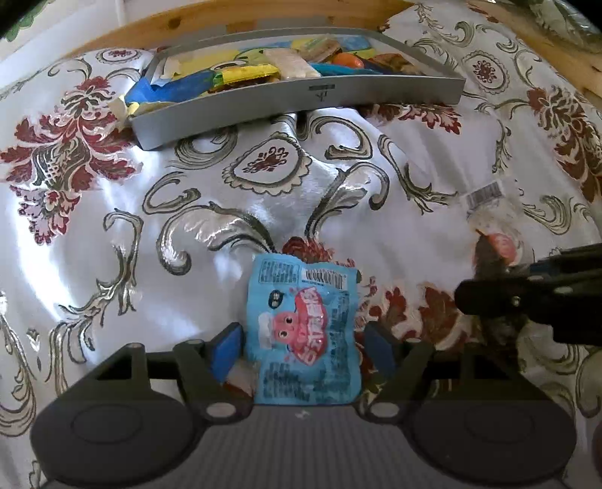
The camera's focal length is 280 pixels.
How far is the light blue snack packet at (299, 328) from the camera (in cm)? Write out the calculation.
Physical size ≈ 5.6 cm
Edges: (247, 330), (353, 327)
Size in pixels = √((353 − 247)² + (330 − 327)²) = 106 px
Distance from the camera = focal length × physical size / size in pixels = 280 × 5.6 / 106 = 14.8 cm
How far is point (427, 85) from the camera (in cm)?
22.8
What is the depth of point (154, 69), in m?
0.26
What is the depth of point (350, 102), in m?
0.23
